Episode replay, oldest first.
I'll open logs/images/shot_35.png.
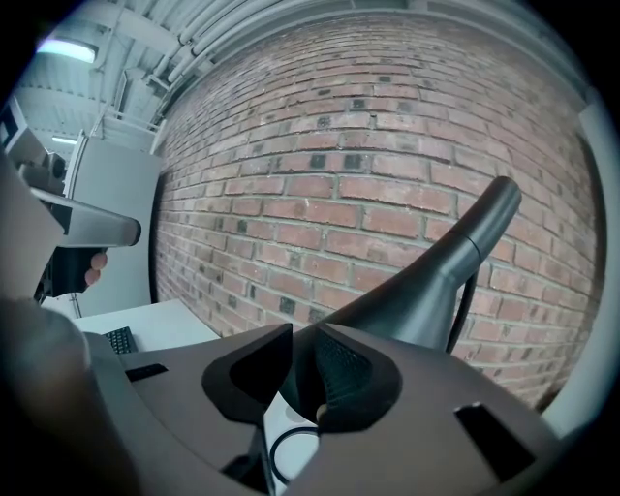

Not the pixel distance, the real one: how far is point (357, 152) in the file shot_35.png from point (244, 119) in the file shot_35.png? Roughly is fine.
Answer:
~0.44 m
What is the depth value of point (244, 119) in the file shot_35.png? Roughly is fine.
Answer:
~0.39 m
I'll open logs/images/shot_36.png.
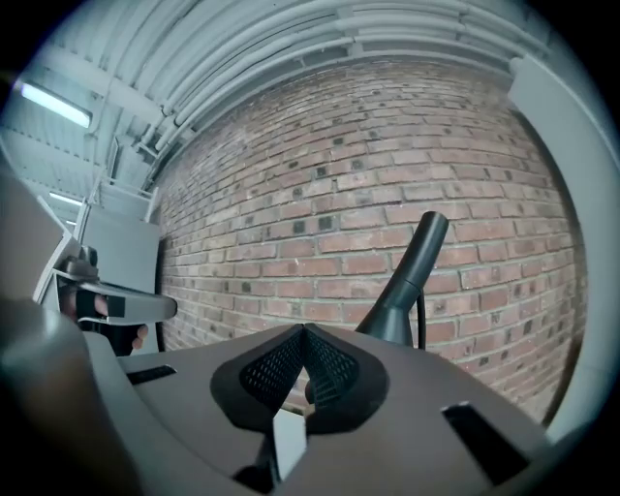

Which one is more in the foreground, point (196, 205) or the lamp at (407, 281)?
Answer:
the lamp at (407, 281)
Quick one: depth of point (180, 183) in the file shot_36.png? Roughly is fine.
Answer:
~0.84 m
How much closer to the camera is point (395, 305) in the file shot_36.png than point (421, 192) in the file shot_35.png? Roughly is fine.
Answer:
0.07 m
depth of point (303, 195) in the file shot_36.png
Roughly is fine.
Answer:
~0.44 m
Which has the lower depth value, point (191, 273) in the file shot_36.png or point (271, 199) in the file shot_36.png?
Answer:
point (271, 199) in the file shot_36.png
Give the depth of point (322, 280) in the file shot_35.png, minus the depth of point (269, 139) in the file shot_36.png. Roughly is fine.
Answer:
-0.24 m
